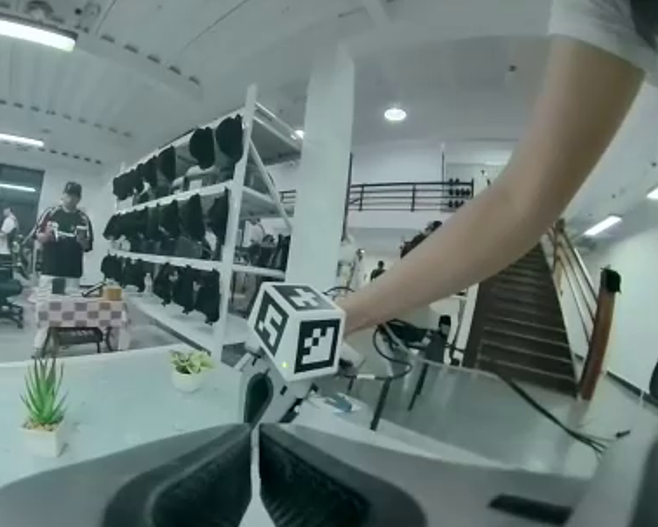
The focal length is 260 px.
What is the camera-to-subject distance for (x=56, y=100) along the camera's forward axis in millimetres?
1912

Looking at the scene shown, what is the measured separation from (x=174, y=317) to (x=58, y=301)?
2.732ft

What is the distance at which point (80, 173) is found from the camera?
3.488m

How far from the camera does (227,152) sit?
123.9 centimetres

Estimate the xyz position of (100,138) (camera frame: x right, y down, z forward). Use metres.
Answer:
(-3.480, -2.194, 3.007)

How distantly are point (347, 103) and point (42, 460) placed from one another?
83.67 inches

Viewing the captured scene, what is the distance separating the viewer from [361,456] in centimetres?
7.4

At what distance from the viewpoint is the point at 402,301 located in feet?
0.964

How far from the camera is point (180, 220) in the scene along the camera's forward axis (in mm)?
1379

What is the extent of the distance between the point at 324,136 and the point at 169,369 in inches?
62.15

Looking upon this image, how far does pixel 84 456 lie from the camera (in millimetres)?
177

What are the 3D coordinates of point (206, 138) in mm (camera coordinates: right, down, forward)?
(-671, -757, 1356)

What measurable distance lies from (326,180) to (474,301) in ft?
7.446

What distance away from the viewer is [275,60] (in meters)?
2.072

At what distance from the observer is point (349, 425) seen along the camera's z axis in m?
0.453

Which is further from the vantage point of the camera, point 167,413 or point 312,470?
point 167,413

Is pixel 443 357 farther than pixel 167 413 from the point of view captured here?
Yes

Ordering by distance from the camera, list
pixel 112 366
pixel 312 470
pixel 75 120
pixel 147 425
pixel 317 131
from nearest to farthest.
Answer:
pixel 312 470
pixel 147 425
pixel 112 366
pixel 317 131
pixel 75 120

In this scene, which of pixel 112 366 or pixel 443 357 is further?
pixel 443 357

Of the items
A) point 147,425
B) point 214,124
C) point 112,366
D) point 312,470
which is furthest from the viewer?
point 214,124

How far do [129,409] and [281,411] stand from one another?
0.938 feet

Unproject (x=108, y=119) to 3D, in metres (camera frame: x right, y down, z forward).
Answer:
(-2.896, -2.186, 2.631)

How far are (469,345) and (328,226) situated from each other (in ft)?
7.538
